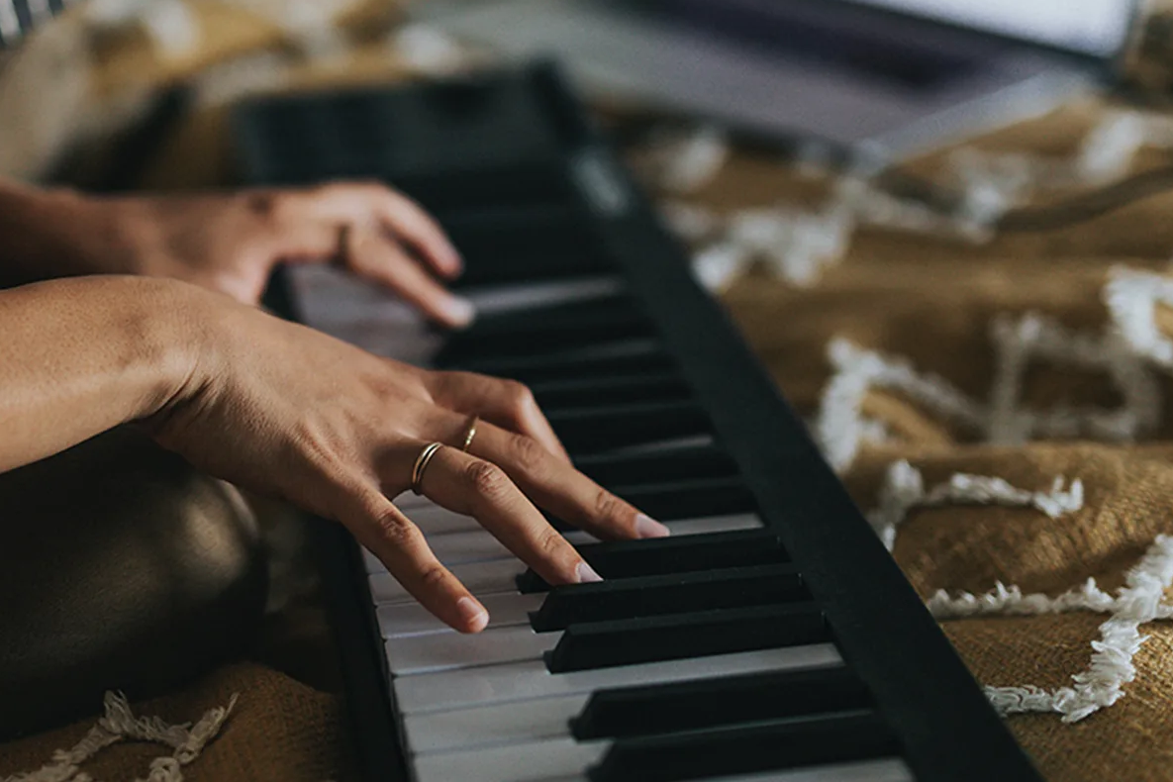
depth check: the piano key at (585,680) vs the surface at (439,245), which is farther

The surface at (439,245), it's more distant.

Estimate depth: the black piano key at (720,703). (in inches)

Roughly 23.2 in.

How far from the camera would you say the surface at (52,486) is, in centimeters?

It's about 67.5 cm away.

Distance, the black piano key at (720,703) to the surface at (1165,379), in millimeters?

They're about 322 mm apart.

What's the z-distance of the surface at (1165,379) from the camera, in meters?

It's about 0.815 m away.

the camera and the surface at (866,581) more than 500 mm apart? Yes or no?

yes

